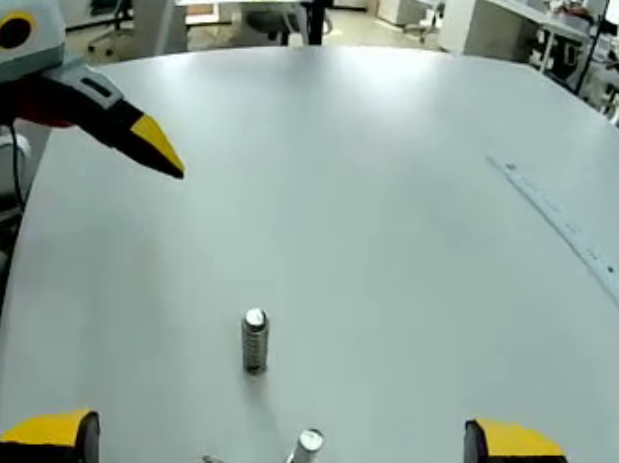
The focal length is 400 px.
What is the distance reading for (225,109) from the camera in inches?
20.33

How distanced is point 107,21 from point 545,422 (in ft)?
14.744

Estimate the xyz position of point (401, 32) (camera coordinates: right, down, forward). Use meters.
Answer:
(1.048, -2.175, 3.901)

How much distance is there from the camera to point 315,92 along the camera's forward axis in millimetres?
585

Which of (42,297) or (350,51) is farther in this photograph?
(350,51)

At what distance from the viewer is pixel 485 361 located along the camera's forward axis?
0.275 metres

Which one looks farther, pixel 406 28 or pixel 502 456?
pixel 406 28

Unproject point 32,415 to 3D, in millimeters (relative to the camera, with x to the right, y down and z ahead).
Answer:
(-180, 123, 195)

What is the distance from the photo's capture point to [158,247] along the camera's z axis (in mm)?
320

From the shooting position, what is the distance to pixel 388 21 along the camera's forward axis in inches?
162.87

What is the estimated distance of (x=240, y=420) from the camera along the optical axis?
0.225 metres

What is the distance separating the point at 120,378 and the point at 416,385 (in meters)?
0.202

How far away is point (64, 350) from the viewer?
9.27 inches

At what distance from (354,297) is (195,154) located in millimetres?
245

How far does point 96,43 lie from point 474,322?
370.0cm

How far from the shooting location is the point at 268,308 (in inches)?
11.44

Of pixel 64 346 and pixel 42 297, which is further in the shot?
pixel 42 297

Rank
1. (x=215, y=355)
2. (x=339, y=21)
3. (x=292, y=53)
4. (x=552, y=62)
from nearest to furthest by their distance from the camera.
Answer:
1. (x=215, y=355)
2. (x=292, y=53)
3. (x=552, y=62)
4. (x=339, y=21)

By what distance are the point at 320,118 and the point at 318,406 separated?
388mm

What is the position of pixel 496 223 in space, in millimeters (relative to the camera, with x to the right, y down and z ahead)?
(206, -9, 402)

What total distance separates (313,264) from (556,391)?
234 mm

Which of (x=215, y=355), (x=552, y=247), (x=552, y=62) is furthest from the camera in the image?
(x=552, y=62)

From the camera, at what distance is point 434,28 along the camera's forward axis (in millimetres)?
3885
